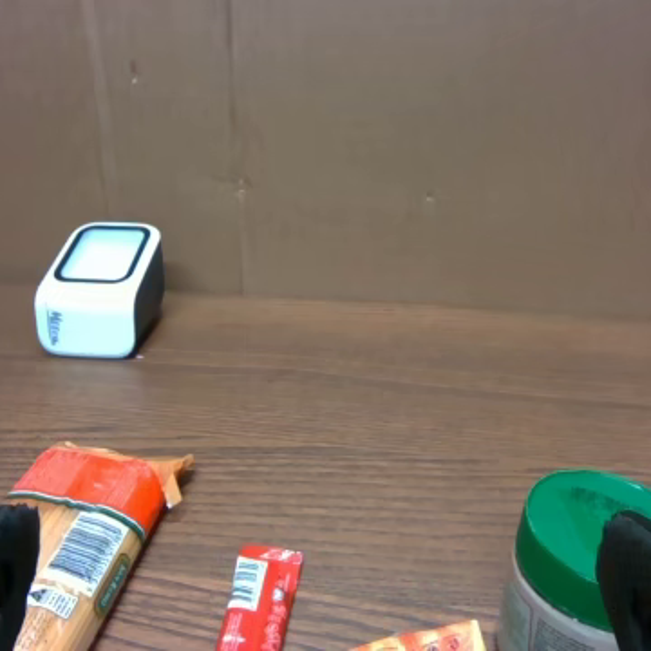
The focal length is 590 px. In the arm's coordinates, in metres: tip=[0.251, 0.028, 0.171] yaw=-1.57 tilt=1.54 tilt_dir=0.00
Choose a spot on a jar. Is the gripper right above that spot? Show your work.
Jar: at (552, 621)
Where the gripper would land: below the image
Gap right in the image ≈ 0.091 m
Gap up in the image ≈ 0.081 m
Image right, in the arm's axes = (cos(yaw), sin(yaw)) = (cos(-1.57), sin(-1.57)) = (0.001, -1.000)
Image up, in the arm's axes = (-sin(yaw), cos(yaw)) = (1.000, 0.001)
Move = gap right × image right + gap up × image up = 0.091 × (0.001, -1.000) + 0.081 × (1.000, 0.001) = (0.081, -0.091) m
New position = tip + move = (0.251, 0.028) + (0.081, -0.091) = (0.332, -0.063) m
Length of the move = √(0.081² + (-0.091)²) = 0.122 m
Lined up (within 0.02 m)? 0.122 ≥ 0.02, so no
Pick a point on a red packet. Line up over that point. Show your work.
Red packet: at (266, 572)
Where the gripper would land: below the image
Gap right in the image ≈ -0.026 m
Gap up in the image ≈ 0.143 m
Image right, in the arm's axes = (cos(yaw), sin(yaw)) = (cos(-1.57), sin(-1.57)) = (0.001, -1.000)
Image up, in the arm's axes = (-sin(yaw), cos(yaw)) = (1.000, 0.001)
Move = gap right × image right + gap up × image up = -0.026 × (0.001, -1.000) + 0.143 × (1.000, 0.001) = (0.143, 0.026) m
New position = tip + move = (0.251, 0.028) + (0.143, 0.026) = (0.394, 0.054) m
Length of the move = √(0.143² + 0.026²) = 0.145 m
Lined up before moving (within 0.02 m)? 0.145 ≥ 0.02, so no
